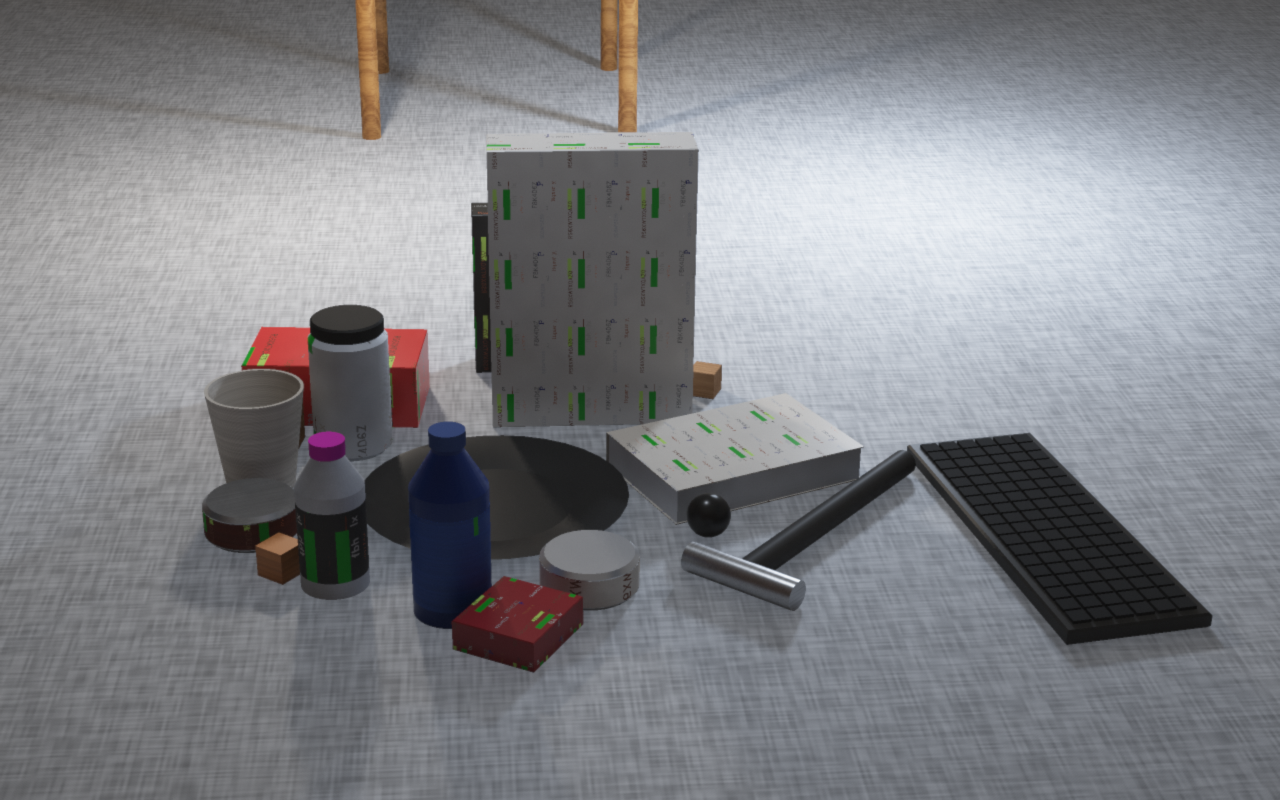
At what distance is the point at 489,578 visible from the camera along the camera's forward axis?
1.572 metres

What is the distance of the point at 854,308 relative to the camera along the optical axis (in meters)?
2.222

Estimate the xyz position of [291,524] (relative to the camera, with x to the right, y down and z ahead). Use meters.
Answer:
(-0.308, 0.110, 1.686)

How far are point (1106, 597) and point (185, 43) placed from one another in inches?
88.54

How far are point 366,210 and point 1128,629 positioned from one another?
1.305m

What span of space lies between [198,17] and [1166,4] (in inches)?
72.51

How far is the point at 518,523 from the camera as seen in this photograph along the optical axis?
1.722 m

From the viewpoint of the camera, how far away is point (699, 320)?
2183mm

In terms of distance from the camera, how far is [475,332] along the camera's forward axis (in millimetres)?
2020

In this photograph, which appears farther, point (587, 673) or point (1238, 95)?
point (1238, 95)

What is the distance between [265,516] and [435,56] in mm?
1745

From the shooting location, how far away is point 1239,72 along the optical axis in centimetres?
322.8

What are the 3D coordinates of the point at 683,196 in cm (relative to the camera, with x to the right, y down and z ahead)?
(4.2, -19.5, 182.9)

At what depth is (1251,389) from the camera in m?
2.022

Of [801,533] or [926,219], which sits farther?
[926,219]

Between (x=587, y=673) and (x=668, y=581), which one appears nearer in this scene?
(x=587, y=673)

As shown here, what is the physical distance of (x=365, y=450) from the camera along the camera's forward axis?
1.835 metres
